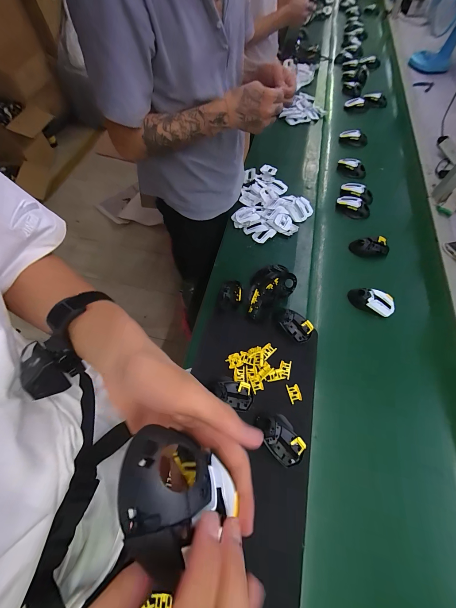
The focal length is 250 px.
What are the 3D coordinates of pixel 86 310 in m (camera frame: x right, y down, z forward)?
(-0.135, 0.006, 0.236)

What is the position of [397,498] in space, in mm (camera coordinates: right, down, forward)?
(395, 453, 577)

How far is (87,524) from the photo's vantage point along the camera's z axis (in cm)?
25.8

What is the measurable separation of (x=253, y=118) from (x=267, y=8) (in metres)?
1.025

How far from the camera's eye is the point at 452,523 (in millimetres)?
522

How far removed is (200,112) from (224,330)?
50.8cm

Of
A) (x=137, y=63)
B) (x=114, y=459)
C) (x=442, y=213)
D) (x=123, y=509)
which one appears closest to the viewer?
(x=123, y=509)

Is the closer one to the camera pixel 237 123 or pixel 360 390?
pixel 237 123

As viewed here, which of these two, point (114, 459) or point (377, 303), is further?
point (377, 303)

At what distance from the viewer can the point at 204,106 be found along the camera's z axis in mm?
518

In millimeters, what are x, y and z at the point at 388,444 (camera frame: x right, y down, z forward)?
(408, 357, 633)

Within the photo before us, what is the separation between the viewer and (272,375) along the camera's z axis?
0.609 meters

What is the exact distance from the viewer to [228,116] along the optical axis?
0.526 m

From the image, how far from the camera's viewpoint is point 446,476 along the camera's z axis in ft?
1.853

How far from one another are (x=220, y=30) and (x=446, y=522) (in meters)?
1.123

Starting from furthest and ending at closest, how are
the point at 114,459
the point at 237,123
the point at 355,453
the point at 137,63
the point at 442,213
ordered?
the point at 442,213 > the point at 355,453 > the point at 237,123 > the point at 137,63 > the point at 114,459

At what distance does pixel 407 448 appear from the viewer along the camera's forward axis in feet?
2.016

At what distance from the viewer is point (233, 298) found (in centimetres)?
72.3

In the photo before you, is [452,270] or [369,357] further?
[452,270]

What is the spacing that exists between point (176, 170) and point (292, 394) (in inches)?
25.58

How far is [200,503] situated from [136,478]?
40 mm

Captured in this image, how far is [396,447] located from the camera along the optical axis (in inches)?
24.58

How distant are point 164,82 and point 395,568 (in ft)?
3.641
